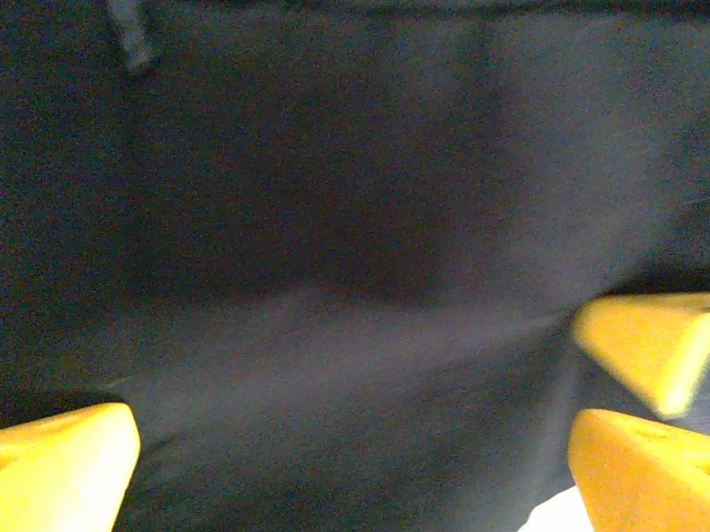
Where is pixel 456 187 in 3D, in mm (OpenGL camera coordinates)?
(34, 26, -137)

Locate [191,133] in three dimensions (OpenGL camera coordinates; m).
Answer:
(-0.036, 0.031, -0.099)

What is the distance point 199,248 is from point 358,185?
0.047m

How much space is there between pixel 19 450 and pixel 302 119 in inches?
3.58

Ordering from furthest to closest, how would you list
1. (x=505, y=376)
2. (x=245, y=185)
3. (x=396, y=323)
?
(x=505, y=376), (x=396, y=323), (x=245, y=185)

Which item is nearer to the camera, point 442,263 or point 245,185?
point 245,185

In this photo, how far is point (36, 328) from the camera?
0.088 m

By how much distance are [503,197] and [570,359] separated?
68 millimetres

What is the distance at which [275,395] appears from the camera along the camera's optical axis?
0.405 ft

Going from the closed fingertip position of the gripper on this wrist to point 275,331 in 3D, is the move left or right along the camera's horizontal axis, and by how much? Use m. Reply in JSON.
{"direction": "left", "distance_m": 0.020}

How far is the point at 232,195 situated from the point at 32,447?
6.5 cm

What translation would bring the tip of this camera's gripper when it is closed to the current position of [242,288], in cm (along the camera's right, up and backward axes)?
(-2.8, 2.9, -1.8)

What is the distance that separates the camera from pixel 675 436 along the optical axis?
0.253 feet

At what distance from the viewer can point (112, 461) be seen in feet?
0.283

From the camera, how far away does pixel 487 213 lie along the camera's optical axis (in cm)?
14.1

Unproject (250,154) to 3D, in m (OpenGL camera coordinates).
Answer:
(-0.024, 0.029, -0.109)

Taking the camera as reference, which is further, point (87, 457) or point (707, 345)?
point (707, 345)

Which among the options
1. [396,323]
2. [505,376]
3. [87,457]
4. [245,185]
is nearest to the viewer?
[87,457]

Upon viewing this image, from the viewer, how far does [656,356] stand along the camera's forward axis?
13.5 cm

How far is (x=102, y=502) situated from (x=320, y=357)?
0.205ft

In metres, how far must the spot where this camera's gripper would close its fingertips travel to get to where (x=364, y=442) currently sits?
0.055

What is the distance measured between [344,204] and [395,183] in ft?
0.057

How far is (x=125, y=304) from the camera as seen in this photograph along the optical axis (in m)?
0.095

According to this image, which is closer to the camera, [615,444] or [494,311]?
[615,444]

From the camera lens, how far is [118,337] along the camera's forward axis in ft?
0.315

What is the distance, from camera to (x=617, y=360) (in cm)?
14.5

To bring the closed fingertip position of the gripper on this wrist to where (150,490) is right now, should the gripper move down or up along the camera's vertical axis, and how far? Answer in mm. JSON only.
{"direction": "down", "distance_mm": 23}
